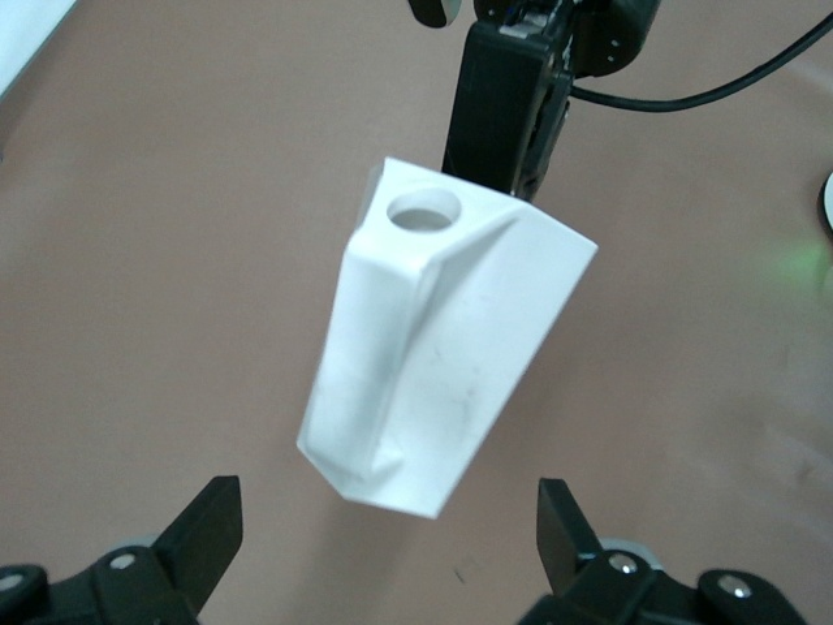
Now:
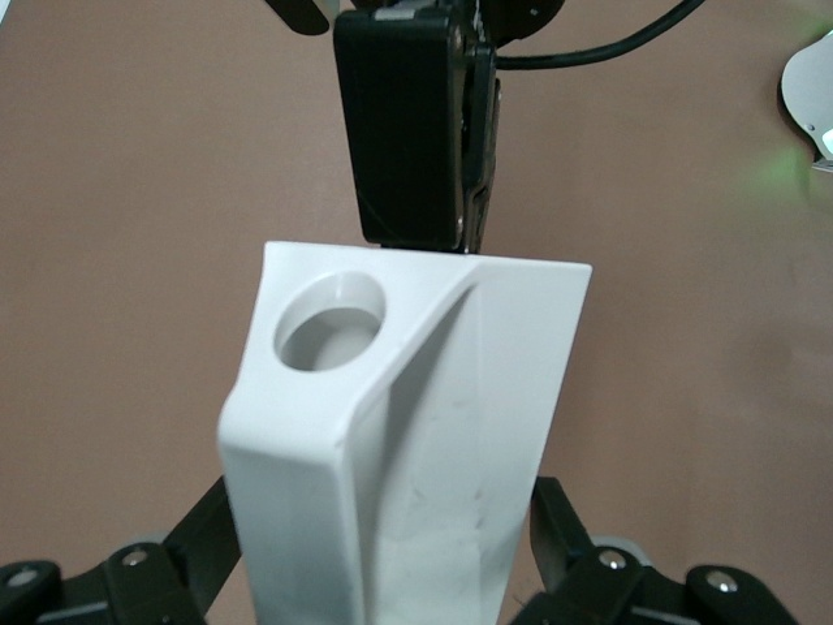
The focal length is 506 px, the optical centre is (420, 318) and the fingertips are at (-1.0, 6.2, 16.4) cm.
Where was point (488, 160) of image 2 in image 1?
[544, 159]
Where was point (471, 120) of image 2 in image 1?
[541, 125]
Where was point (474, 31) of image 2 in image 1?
[562, 60]
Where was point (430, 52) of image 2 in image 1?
[529, 65]
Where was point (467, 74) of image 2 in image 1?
[548, 90]
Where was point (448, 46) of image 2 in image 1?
[543, 65]
